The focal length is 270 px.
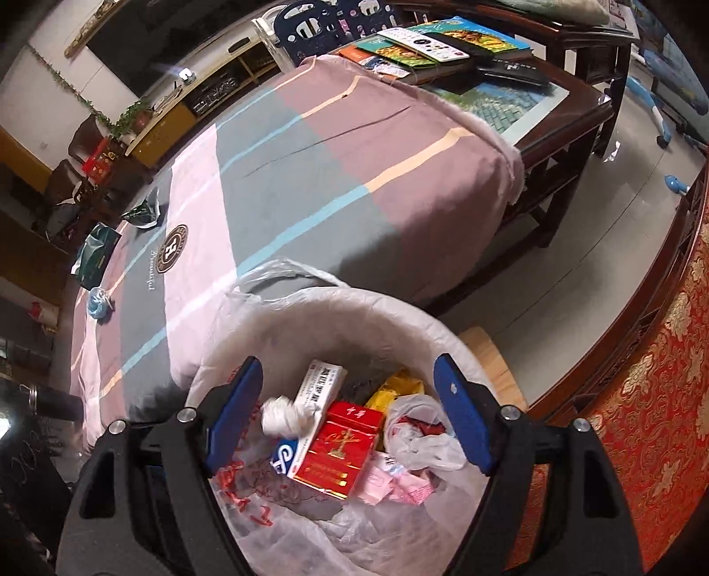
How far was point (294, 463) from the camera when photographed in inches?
9.01

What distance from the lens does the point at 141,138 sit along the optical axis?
1482 mm

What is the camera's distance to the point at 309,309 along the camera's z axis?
21.7 centimetres

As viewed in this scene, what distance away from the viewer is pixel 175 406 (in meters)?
0.263

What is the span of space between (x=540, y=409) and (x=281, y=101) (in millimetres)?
757

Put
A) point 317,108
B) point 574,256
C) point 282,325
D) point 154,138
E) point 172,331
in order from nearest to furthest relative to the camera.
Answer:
point 282,325
point 172,331
point 317,108
point 574,256
point 154,138

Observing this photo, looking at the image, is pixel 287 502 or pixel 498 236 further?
pixel 498 236

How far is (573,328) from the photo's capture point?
0.490 meters

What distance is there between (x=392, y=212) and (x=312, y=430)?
0.220 metres

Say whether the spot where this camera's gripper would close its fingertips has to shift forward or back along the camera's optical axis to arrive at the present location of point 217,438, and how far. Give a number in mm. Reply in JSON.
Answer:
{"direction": "back", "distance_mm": 65}

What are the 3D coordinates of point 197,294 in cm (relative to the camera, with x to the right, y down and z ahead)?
(-17.5, 0.7, 27.7)

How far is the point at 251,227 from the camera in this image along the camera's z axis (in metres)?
0.281

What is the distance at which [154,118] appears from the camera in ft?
4.903

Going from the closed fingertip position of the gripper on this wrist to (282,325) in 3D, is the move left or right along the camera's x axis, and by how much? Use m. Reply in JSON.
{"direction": "left", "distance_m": 0.061}

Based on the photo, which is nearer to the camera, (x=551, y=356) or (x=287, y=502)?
(x=287, y=502)

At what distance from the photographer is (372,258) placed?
0.740 feet

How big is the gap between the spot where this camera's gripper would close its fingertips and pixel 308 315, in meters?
0.103

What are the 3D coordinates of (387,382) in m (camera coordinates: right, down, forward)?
(0.043, 0.112, 0.311)

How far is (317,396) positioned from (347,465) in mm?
79

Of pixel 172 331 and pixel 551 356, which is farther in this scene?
pixel 551 356

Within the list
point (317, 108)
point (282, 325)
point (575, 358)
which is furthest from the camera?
point (575, 358)

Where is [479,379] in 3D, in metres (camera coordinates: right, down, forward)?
(0.078, 0.056, 0.146)

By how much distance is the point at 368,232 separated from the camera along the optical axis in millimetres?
224

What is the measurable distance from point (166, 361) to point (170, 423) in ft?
0.859

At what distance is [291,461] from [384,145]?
0.339 meters

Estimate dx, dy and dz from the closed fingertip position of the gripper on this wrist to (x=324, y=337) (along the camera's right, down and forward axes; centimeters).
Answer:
(-2.7, 1.2, 13.2)

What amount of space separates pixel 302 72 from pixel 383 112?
1.032 feet
